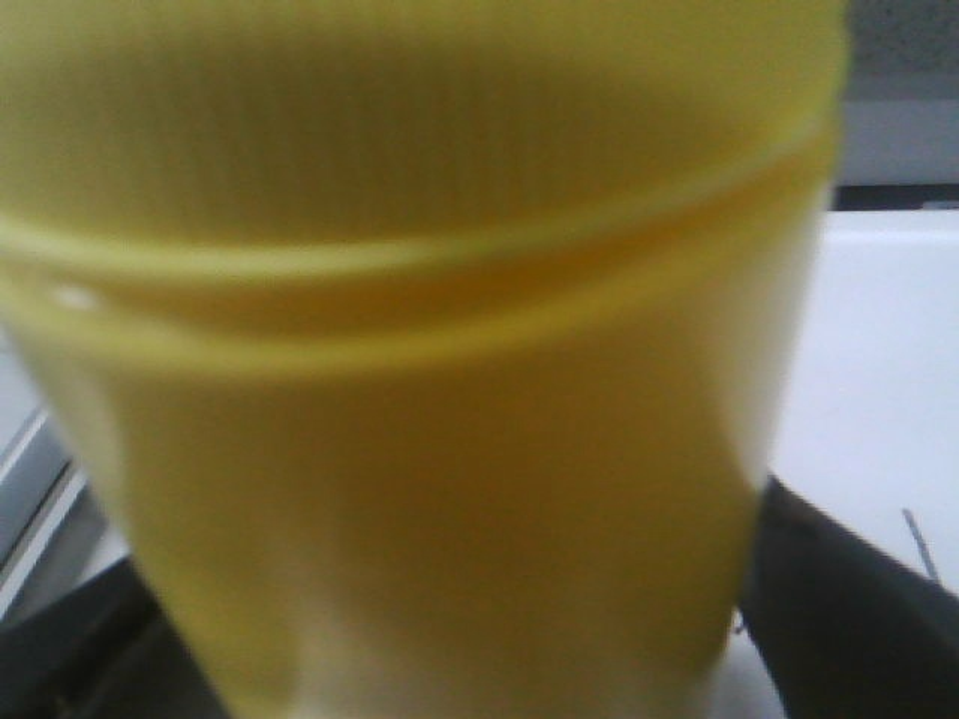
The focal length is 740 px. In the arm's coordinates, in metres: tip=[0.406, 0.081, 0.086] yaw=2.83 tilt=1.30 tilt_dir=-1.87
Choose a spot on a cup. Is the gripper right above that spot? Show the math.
Cup: at (400, 300)
Going straight down, the gripper lands at: (494, 544)
Error right in the picture ~ -0.019 m
Error up in the picture ~ 0.069 m
Picture right, in the arm's axes = (cos(yaw), sin(yaw)) = (cos(2.83), sin(2.83)) = (-0.952, 0.307)
Picture up, in the arm's axes = (-sin(yaw), cos(yaw)) = (-0.307, -0.952)
Move = error right * picture right + error up * picture up = -0.019 * (-0.952, 0.307) + 0.069 * (-0.307, -0.952) = (-0.003, -0.072) m
Goal = tip + move = (0.406, 0.081) + (-0.003, -0.072) = (0.403, 0.009) m
Distance to move = sqrt((-0.003)**2 + (-0.072)**2) = 0.072 m
Lined up (within 0.02 m)? 0.072 >= 0.02, so no
